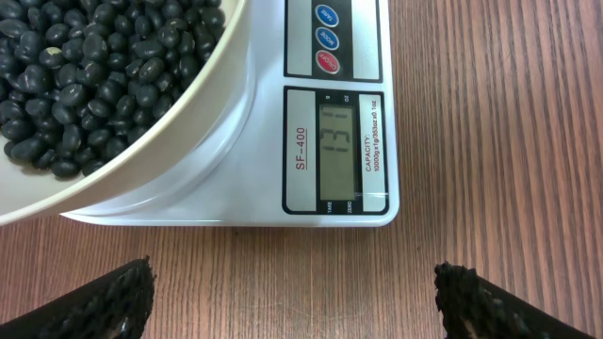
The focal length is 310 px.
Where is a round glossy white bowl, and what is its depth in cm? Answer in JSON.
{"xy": [176, 140], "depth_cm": 8.4}
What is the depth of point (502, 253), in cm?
17.2
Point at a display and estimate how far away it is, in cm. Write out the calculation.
Location: (335, 116)
Edges: (336, 105), (338, 199)
Size in pixels = sqrt((338 - 336)^2 + (199 - 105)^2) = 94 px
Physical size: about 5.1 cm
Distance from the camera = focal length * physical size / size in pixels = 310 * 5.1 / 94 = 16.8 cm
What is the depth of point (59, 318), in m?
0.061
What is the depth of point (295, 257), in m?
0.170
